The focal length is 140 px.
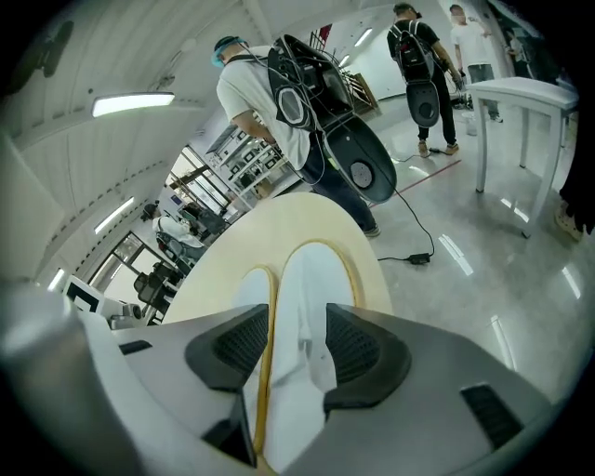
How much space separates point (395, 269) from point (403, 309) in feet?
0.856

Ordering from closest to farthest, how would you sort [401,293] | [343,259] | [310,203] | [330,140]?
[343,259]
[310,203]
[330,140]
[401,293]

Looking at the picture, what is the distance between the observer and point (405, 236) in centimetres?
85.7

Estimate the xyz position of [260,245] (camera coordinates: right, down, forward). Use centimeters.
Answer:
(-8.4, 3.1, 35.8)

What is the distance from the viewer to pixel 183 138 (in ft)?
8.738

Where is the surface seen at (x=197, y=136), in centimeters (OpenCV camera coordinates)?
(-600.5, -618.1, 674.8)

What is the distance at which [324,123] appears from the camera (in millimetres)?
486

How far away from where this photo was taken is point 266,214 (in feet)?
1.660

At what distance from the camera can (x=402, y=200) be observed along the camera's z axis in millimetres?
1069

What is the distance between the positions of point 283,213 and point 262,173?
2.997 meters

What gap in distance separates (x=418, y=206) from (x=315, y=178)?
0.919 metres

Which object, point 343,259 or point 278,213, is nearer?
point 343,259

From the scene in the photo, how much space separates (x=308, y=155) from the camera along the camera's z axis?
26.28 inches

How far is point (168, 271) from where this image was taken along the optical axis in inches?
122.60

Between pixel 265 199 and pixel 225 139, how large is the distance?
172.9cm

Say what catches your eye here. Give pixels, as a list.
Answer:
- cable (419, 257)

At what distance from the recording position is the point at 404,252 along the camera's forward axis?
2.604ft

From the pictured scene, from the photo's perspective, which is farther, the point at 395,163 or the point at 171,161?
the point at 171,161
